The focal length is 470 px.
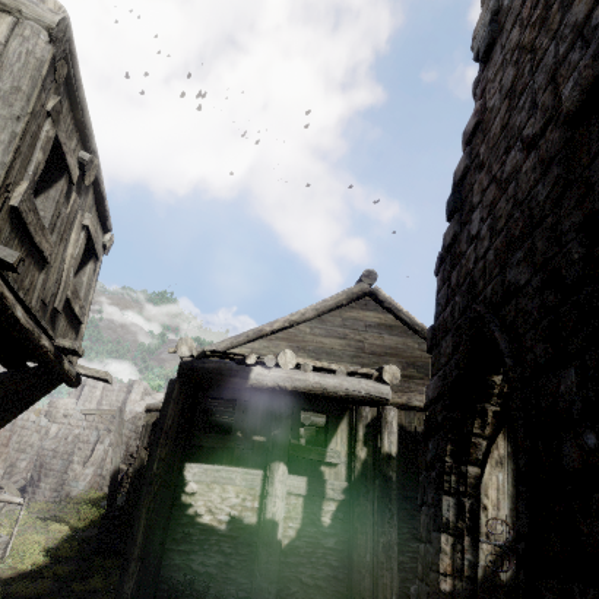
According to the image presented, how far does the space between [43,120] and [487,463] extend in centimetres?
599

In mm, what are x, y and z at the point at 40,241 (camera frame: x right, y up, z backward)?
(-3094, 665, -5285)

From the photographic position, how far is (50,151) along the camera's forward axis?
5.61 metres

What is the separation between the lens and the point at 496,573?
4.50 meters

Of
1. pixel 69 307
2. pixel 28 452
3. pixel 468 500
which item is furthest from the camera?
pixel 28 452

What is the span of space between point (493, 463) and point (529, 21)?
14.6 feet

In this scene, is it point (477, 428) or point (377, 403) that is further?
point (377, 403)

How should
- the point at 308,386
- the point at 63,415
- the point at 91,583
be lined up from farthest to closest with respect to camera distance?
the point at 63,415 > the point at 91,583 > the point at 308,386

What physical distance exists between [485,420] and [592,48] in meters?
3.32

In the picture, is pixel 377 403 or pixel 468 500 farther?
pixel 377 403

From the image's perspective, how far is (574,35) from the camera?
401 centimetres

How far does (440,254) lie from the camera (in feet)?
23.6

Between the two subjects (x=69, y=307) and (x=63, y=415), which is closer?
(x=69, y=307)

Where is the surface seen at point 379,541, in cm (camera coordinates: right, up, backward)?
(147, -464, -880)

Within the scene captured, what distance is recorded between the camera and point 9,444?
2014 centimetres

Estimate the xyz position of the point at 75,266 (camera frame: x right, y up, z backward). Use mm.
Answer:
(-3549, 489, -7039)

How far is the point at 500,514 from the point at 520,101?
13.3 feet

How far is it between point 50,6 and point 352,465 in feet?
34.0

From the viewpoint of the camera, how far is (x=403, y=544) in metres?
10.9

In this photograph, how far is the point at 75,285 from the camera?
6954 mm

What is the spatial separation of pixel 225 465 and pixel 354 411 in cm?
351

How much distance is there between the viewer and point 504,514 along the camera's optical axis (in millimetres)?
4721

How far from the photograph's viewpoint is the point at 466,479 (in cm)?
498
